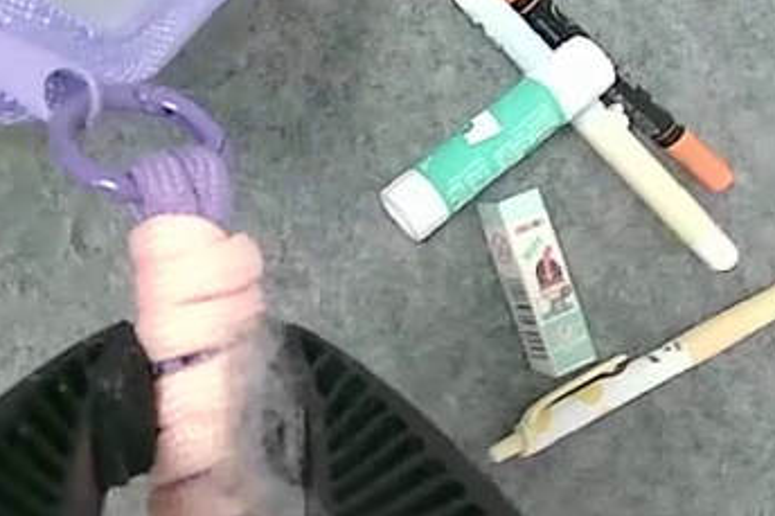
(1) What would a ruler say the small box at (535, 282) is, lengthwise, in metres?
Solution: approximately 0.058 m
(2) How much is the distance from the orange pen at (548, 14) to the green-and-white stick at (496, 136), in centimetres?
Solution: approximately 5.1 cm
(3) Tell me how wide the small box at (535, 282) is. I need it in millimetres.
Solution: approximately 21 mm
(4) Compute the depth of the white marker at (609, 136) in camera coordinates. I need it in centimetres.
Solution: approximately 33.6 cm
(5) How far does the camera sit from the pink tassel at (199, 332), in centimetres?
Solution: approximately 12.3 cm
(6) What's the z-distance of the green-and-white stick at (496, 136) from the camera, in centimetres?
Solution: approximately 30.9 cm
